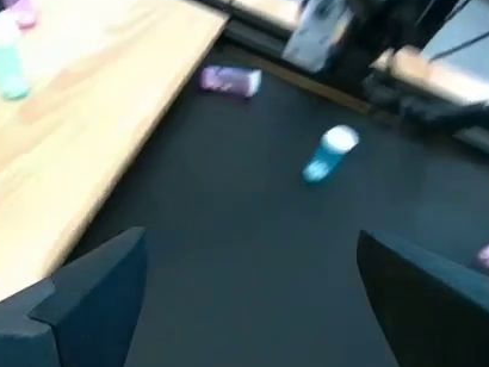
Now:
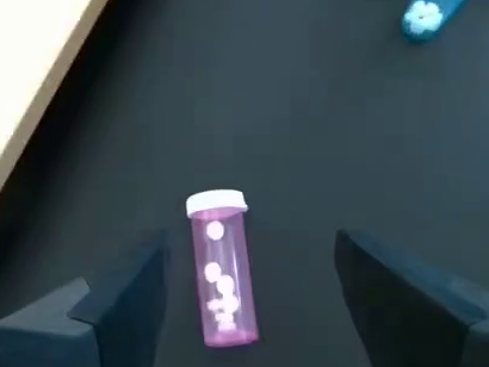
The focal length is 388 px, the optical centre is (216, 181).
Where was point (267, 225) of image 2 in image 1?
[224, 274]
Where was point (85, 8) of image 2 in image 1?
[142, 141]
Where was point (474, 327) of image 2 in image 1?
on the gripper
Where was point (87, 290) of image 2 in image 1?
on the gripper
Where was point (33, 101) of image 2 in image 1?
[111, 186]
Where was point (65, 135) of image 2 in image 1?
[110, 206]
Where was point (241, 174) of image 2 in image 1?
[212, 243]
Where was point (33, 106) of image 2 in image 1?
[110, 188]
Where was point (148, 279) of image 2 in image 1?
on the gripper
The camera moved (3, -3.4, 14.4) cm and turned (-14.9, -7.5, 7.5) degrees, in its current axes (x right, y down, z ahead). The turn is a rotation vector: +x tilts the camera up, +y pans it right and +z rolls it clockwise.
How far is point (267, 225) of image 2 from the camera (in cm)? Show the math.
Match in image 1: (224, 274)
Lens distortion: small
Corrected for the turn = (224, 274) rotated by (14.9, 7.5, -7.5) degrees = (280, 167)
Disparity in y = 167 - 225 = -58 px
Pixels from centre = 167 - 181 = -14 px
Depth = (focal length × move down - pixels from centre × move ahead) / disparity = (388 × (-3.4) - (-14) × 14.4) / (-58) = (-1319.2 - (-201.6)) / (-58) = -1117.6 / (-58) = 19.3 cm
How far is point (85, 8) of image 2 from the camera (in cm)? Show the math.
Match in image 1: (142, 141)
Lens distortion: small
Corrected for the turn = (142, 141) rotated by (14.9, 7.5, -7.5) degrees = (179, 43)
Disparity in x = 179 - 85 = 94 px
Pixels from centre = 179 - 216 = -37 px
Depth = (focal length × move right - pixels from centre × move ahead) / disparity = (388 × 3 - (-37) × 14.4) / 94 = (1164 - (-532.8)) / 94 = 1696.8 / 94 = 18.1 cm
